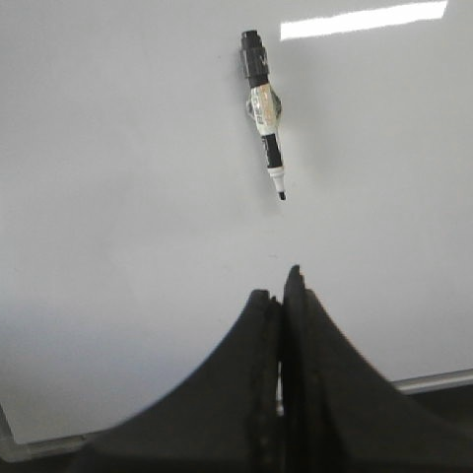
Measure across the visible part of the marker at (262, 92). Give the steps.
True size: about 12.2 cm
Opposite edges: (254, 31), (274, 182)
Apparent size = sqrt((274 - 254)^2 + (182 - 31)^2) = 152 px
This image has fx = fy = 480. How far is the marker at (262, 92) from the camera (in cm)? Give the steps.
Depth = focal length * true size / apparent size = 480 * 12.2 / 152 = 38.5 cm
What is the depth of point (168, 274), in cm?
45.9
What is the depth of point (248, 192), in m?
0.44
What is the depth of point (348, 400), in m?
0.07
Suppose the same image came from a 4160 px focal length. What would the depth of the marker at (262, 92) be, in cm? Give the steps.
Depth = focal length * true size / apparent size = 4160 * 12.2 / 152 = 333.9 cm
